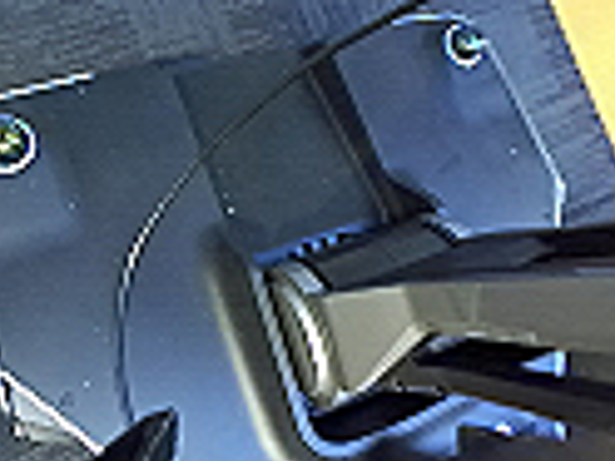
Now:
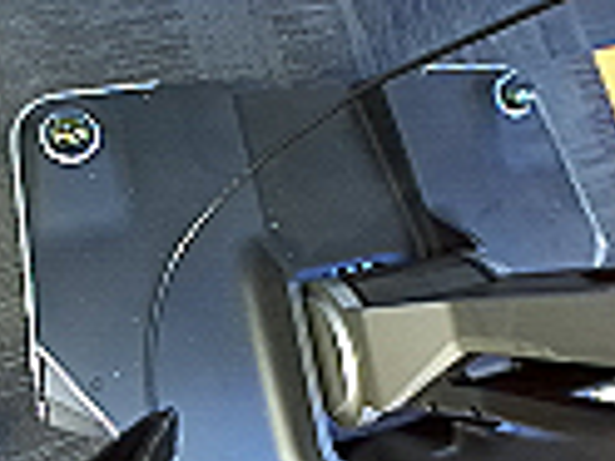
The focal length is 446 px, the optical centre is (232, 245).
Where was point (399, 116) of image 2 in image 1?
[349, 79]
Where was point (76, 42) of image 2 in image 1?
[7, 31]
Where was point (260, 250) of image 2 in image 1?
[219, 239]
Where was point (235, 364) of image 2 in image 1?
[206, 359]
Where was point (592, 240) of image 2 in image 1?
[552, 184]
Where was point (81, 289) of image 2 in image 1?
[38, 304]
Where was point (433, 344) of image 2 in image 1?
[395, 329]
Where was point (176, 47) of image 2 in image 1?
[116, 24]
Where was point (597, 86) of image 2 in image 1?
[552, 21]
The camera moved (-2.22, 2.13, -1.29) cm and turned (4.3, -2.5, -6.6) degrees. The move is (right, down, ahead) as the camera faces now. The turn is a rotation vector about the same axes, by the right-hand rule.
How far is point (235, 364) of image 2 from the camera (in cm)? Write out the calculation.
In image 1: (206, 359)
Lens distortion: small
With the camera's turn undone = (206, 359) rotated by (-4.3, 2.5, 6.6) degrees = (210, 392)
Parallax in y = 392 − 364 = 28 px
Pixels from centre = 392 − 245 = 147 px
Depth = (focal length × move down − pixels from centre × move ahead) / parallax = (446 × 2.13 − 147 × (-1.29)) / 28 = (949.98 − (-189.63)) / 28 = 1139.61 / 28 = 40.7 cm
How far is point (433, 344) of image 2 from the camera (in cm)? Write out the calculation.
In image 1: (395, 329)
Lens distortion: small
With the camera's turn undone = (395, 329) rotated by (-4.3, 2.5, 6.6) degrees = (408, 386)
Parallax in y = 386 − 344 = 42 px
Pixels from centre = 386 − 245 = 141 px
Depth = (focal length × move down − pixels from centre × move ahead) / parallax = (446 × 2.13 − 141 × (-1.29)) / 42 = (949.98 − (-181.89)) / 42 = 1131.87 / 42 = 26.9 cm
